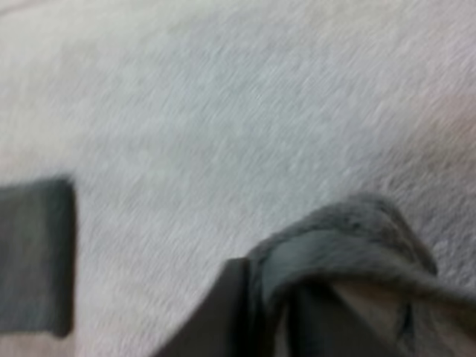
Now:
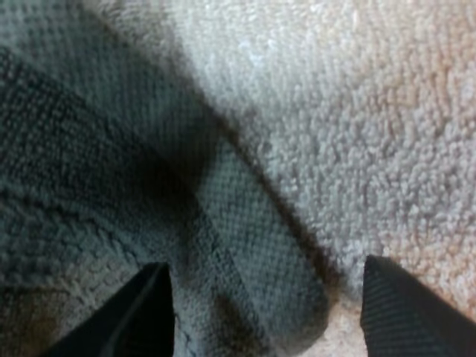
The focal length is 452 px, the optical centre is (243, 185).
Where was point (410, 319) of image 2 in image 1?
on the gripper
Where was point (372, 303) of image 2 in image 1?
on the gripper
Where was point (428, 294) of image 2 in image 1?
on the gripper
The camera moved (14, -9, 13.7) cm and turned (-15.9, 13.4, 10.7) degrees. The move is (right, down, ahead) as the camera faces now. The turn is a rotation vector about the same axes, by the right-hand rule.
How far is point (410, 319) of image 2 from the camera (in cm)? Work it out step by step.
Match in image 1: it moves with the camera, so can't triangulate
Estimated depth ~ 7.9 cm
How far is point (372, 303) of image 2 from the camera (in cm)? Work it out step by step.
Match in image 1: it moves with the camera, so can't triangulate
Estimated depth ~ 10.2 cm
